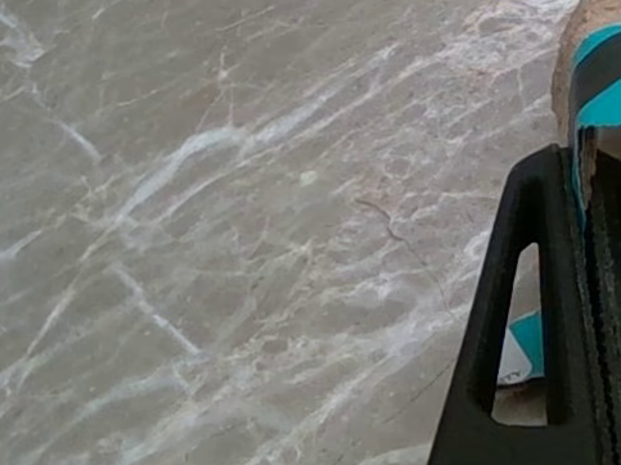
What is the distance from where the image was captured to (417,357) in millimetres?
137

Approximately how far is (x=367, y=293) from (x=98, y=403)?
0.05 meters

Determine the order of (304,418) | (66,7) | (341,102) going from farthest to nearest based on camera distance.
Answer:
(66,7) → (341,102) → (304,418)

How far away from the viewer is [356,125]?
0.569 ft

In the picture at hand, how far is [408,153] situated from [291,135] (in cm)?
2.9

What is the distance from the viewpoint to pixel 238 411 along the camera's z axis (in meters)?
0.15

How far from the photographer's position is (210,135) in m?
0.19

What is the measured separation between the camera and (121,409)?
0.16 metres

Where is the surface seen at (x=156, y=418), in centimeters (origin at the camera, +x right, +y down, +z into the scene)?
(-2.5, 3.2, 15.2)

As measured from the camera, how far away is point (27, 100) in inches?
8.96

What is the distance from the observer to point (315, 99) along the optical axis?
183 millimetres

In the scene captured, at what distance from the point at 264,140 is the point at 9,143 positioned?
0.235 feet

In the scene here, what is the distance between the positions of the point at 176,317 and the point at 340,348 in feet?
0.12

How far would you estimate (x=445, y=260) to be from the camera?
0.14 meters

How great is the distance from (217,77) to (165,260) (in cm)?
5.1

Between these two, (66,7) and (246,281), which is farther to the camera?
(66,7)

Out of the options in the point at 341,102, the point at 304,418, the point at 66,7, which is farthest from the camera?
the point at 66,7

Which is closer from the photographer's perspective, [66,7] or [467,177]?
[467,177]

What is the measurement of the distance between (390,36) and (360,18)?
0.45 inches

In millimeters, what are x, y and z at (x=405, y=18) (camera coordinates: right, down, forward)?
(22, -48, 187)

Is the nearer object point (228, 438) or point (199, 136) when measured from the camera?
point (228, 438)

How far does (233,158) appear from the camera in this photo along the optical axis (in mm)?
183

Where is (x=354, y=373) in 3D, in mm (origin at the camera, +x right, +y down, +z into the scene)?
(8, 23, 140)
